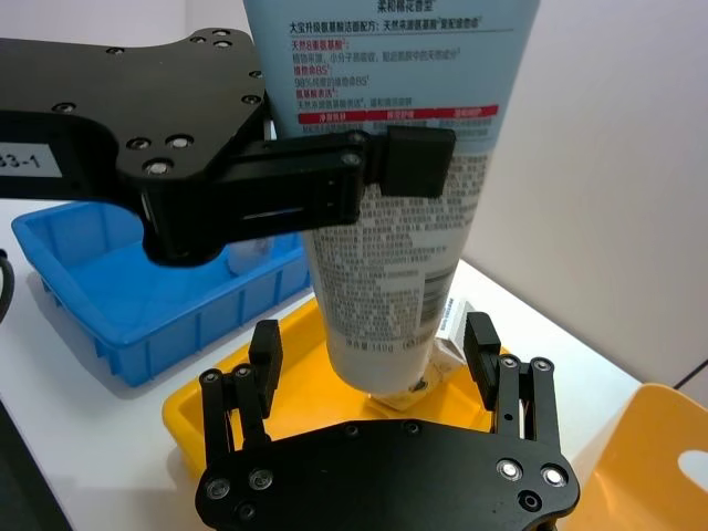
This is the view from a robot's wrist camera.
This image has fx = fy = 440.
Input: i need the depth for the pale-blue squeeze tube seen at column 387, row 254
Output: About 13.5 cm from the camera.
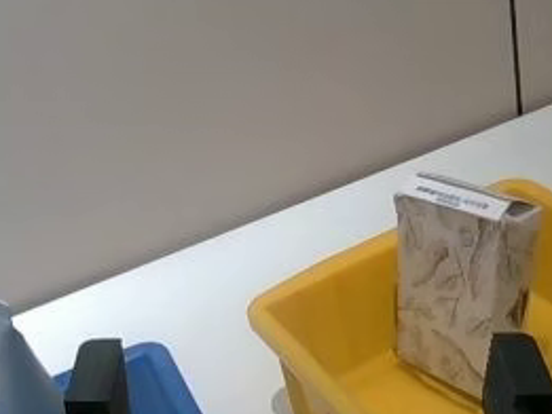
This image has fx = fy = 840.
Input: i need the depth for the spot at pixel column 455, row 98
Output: About 70.2 cm from the camera.
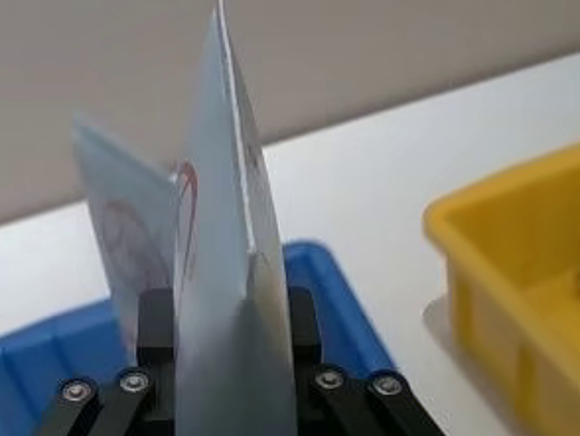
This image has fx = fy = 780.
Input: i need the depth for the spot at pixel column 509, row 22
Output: About 57.6 cm from the camera.
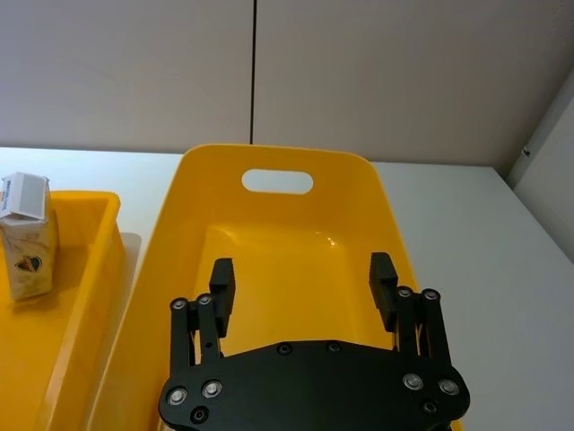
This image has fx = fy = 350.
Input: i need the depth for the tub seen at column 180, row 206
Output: About 33.6 cm from the camera.
